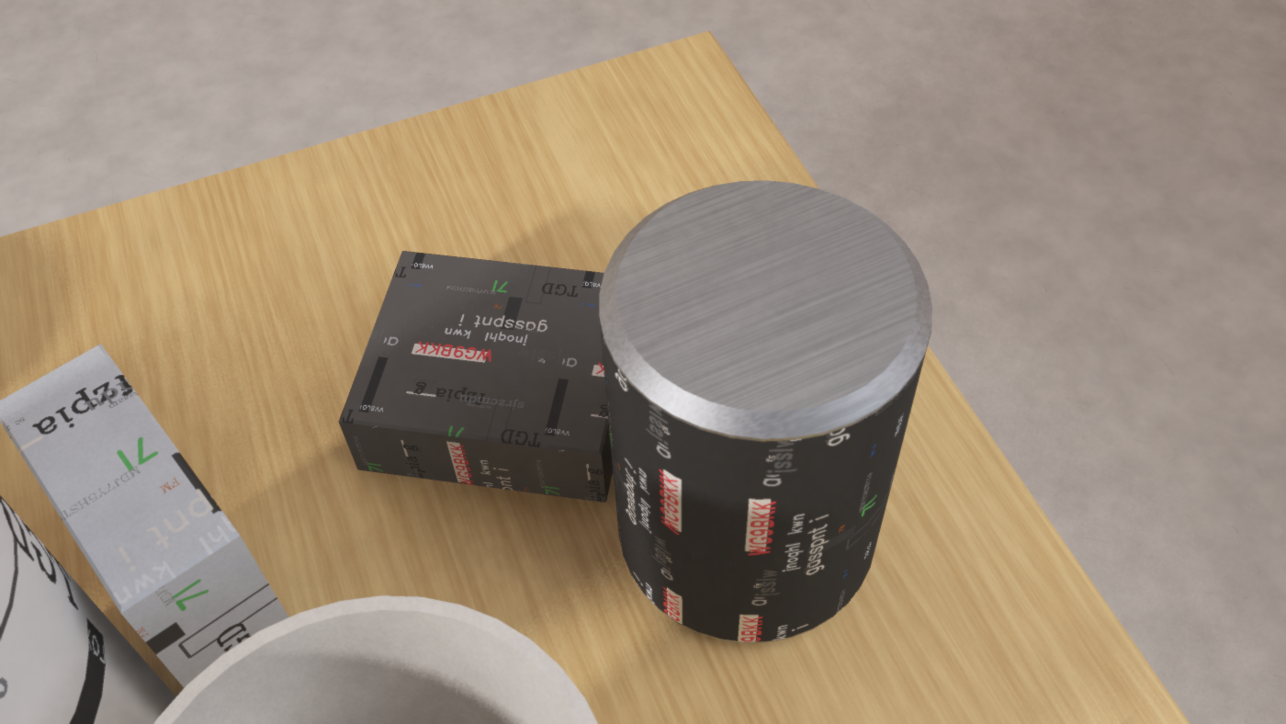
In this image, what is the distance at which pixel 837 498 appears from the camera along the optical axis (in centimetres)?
28.2

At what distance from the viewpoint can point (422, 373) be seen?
36.5cm

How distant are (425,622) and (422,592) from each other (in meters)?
0.11

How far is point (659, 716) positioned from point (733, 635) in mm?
29

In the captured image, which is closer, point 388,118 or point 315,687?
point 315,687

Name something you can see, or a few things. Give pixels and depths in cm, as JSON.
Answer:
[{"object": "box", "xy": [140, 514], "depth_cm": 26.9}]

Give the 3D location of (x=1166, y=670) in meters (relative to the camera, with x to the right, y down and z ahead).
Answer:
(0.498, 0.293, 1.186)

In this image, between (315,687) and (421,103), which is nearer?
(315,687)

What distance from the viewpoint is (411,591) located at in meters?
0.35

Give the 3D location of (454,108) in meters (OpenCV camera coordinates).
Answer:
(-0.072, -0.096, 0.474)

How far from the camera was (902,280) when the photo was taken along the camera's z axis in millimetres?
275

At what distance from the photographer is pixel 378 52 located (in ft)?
5.76

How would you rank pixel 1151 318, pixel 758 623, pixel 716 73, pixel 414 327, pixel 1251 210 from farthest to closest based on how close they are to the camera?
pixel 1251 210 > pixel 1151 318 > pixel 716 73 > pixel 414 327 > pixel 758 623

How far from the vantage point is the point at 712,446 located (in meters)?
0.26

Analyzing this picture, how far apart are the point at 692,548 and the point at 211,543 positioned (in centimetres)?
11.1

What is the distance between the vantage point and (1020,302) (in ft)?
4.78

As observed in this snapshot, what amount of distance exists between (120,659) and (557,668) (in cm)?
11.6

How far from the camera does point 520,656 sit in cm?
23.6
